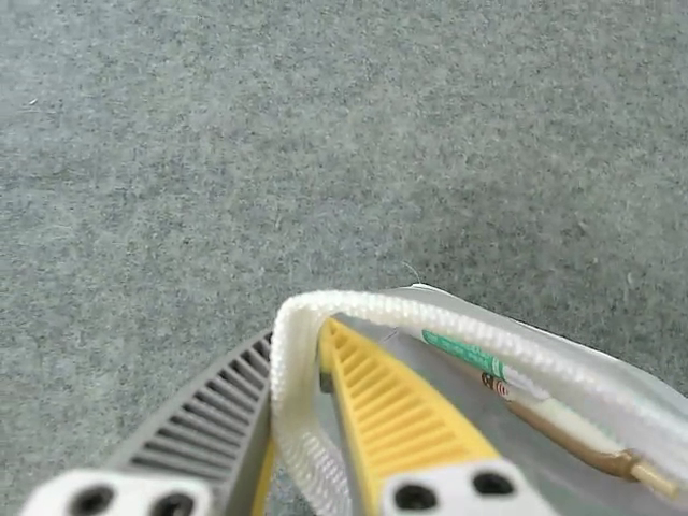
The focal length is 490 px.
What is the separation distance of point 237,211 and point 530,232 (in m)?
0.188

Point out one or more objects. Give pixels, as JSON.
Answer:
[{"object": "green-banded pen", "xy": [463, 353]}, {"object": "brown-gold pen", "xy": [576, 443]}]

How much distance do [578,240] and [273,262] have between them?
0.653 feet

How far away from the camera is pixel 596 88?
351 mm

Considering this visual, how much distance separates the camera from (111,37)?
1.038 feet

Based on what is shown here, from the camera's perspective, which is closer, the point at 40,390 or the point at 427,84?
the point at 40,390

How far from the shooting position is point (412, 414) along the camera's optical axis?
0.095 metres

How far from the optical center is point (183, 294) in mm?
284

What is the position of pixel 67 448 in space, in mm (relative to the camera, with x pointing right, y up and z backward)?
(-140, -104, -259)

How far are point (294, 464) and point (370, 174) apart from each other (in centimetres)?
22.6

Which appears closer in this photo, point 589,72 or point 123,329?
point 123,329

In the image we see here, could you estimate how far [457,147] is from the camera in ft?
1.072

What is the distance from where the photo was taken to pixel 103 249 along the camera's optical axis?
28.4 cm

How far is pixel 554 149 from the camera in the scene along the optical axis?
335mm

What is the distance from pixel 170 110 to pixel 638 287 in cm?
32.1

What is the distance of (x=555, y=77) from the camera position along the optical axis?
0.349 meters

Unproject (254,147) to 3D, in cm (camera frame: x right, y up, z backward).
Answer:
(-4.9, 6.6, -31.0)
